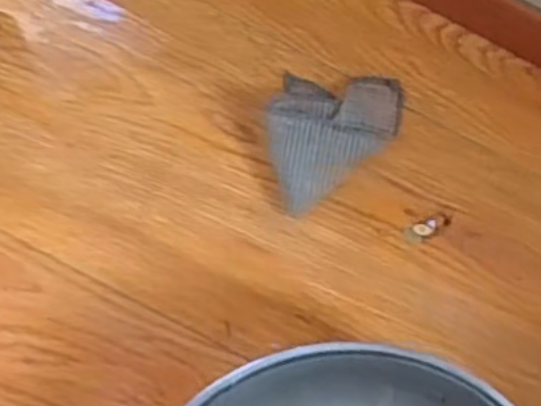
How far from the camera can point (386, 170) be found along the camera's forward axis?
0.546 m

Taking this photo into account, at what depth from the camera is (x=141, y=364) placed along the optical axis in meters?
0.564

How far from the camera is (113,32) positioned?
1.872ft

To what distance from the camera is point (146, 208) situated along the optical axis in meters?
0.564

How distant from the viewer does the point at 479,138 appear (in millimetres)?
539

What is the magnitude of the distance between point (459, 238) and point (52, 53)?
0.975 feet

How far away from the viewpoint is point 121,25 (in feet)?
1.871

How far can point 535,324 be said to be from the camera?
21.16 inches

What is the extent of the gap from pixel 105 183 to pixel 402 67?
210mm

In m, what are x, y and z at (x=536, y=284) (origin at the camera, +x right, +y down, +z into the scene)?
(0.177, 0.055, 0.538)

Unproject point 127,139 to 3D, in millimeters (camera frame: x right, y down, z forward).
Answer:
(-92, -43, 567)

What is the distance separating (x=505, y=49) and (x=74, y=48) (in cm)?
29.1

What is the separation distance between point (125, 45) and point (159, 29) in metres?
0.025

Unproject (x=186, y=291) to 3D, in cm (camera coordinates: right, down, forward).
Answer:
(-5.2, 5.6, 55.4)

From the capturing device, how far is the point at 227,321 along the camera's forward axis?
0.555m

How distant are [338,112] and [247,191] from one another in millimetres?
82

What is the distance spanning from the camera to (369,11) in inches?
21.65

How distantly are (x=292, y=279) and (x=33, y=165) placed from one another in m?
0.184
